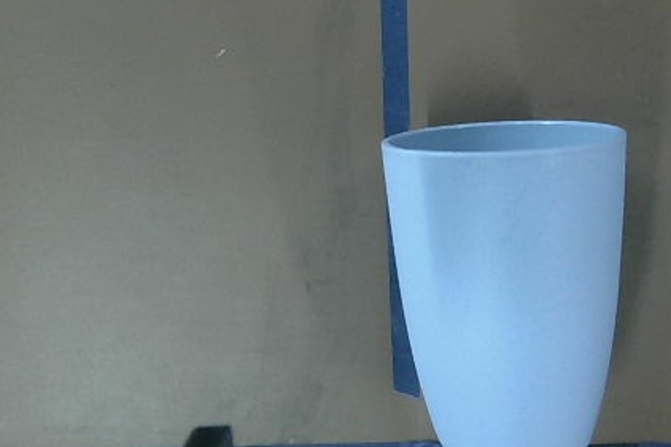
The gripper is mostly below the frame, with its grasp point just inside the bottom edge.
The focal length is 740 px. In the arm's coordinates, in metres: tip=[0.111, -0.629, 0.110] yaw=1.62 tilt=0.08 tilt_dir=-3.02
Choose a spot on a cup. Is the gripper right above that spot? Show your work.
Cup: at (503, 209)
Where the gripper would land: (445, 356)
Error right in the picture ≈ 0.016 m
Error up in the picture ≈ 0.046 m
Picture right, in the arm's axes = (cos(yaw), sin(yaw)) = (cos(1.62), sin(1.62)) = (-0.049, 0.999)
Picture up, in the arm's axes = (-sin(yaw), cos(yaw)) = (-0.999, -0.049)
Move = error right * picture right + error up * picture up = 0.016 * (-0.049, 0.999) + 0.046 * (-0.999, -0.049) = (-0.047, 0.014) m
New position = tip + move = (0.111, -0.629) + (-0.047, 0.014) = (0.064, -0.615) m
Length of the move = sqrt((-0.047)^2 + 0.014^2) = 0.049 m
Lined up (within 0.02 m)? 0.049 >= 0.02, so no
